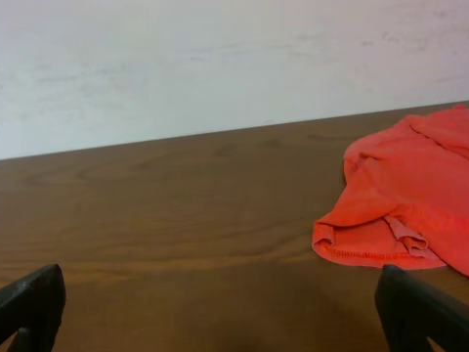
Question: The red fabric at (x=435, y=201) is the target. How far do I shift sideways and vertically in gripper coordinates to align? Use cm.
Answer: right: 22.8cm; down: 9.4cm

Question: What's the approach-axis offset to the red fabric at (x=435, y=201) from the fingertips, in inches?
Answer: approximately 8.7in

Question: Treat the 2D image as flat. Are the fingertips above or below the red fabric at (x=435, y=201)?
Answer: below

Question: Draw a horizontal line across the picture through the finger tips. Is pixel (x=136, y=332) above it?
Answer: no

